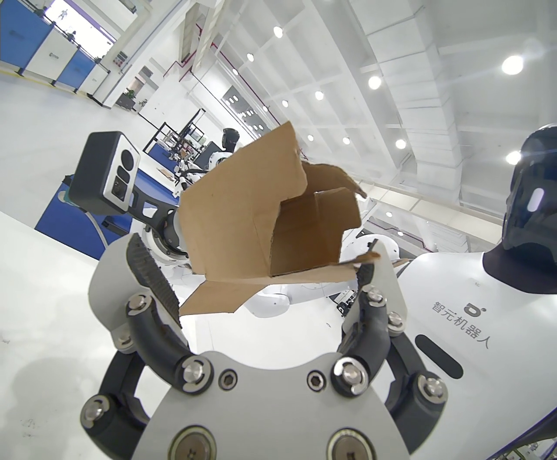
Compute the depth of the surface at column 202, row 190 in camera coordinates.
5.9 in
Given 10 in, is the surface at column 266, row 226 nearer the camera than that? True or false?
true
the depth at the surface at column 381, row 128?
160.5 in
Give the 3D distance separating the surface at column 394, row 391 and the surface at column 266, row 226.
3.5 in
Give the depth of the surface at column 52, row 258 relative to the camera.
17.6 in
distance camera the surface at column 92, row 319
16.2 in
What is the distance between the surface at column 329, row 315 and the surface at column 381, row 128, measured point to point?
172.4 in
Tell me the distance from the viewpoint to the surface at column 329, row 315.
205.6 in
